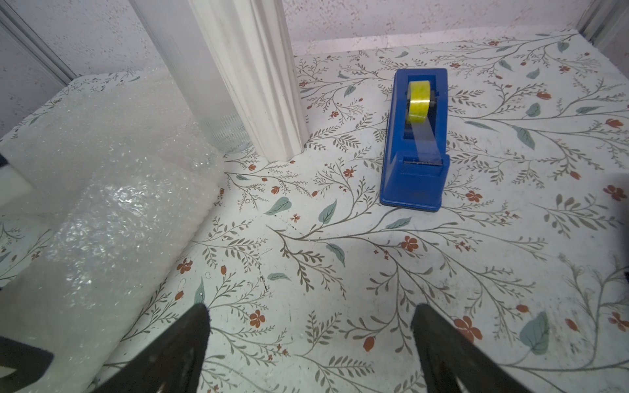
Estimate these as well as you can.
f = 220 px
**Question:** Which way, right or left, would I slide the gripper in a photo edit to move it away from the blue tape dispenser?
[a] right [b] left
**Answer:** [b]

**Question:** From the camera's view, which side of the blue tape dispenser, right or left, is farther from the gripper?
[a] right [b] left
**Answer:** [a]

